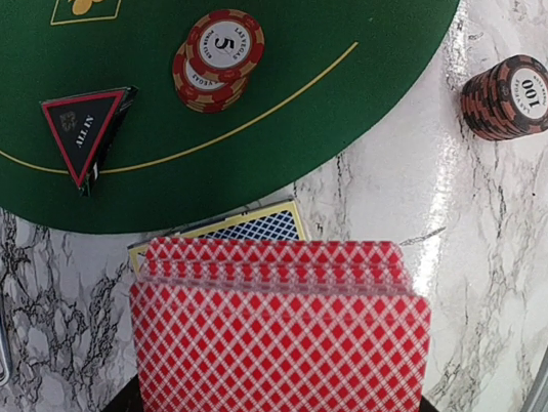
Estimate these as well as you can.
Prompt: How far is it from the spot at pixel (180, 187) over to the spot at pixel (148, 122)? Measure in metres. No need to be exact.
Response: approximately 0.04 m

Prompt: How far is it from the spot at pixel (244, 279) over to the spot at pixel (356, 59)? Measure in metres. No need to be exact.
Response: approximately 0.15 m

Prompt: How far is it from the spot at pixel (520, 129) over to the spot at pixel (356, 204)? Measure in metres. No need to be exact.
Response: approximately 0.09 m

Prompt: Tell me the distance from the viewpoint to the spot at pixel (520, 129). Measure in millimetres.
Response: approximately 135 mm

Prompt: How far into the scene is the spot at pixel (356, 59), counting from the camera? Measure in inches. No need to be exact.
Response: approximately 7 in

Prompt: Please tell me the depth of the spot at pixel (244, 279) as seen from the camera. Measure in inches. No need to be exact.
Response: approximately 3 in

